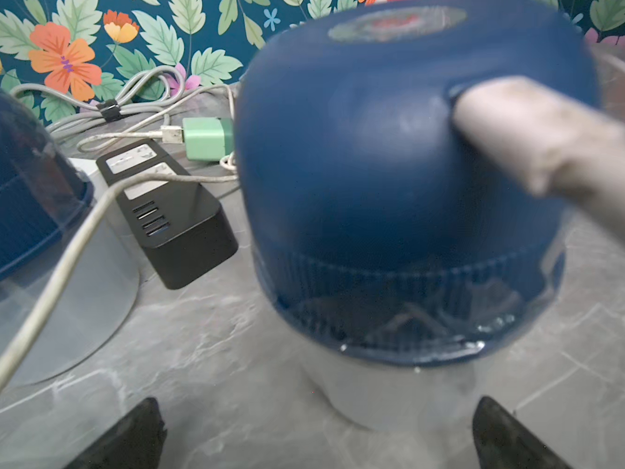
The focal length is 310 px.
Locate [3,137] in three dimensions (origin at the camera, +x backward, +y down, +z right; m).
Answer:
(-0.116, -0.032, -0.110)

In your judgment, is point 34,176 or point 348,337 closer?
point 348,337

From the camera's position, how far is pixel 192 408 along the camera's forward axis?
0.434ft

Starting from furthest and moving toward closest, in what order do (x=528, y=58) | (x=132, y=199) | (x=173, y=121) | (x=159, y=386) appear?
1. (x=173, y=121)
2. (x=132, y=199)
3. (x=159, y=386)
4. (x=528, y=58)

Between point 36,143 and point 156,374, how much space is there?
10.4 centimetres

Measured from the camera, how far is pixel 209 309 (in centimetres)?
17.0

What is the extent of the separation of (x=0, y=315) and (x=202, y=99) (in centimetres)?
38.1

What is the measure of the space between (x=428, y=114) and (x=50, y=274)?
0.507ft

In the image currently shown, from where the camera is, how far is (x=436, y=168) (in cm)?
4.9

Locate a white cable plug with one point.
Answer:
(558,143)

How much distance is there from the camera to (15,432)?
0.138 meters

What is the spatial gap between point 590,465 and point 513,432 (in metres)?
0.051

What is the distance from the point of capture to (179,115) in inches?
16.11

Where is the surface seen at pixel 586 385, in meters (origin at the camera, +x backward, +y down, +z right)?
(-0.112, 0.052, 0.101)

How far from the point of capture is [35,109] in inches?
16.37

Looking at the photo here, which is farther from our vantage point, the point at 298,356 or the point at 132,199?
the point at 132,199

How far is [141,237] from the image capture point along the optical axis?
0.176m

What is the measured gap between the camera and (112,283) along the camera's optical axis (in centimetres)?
16.8
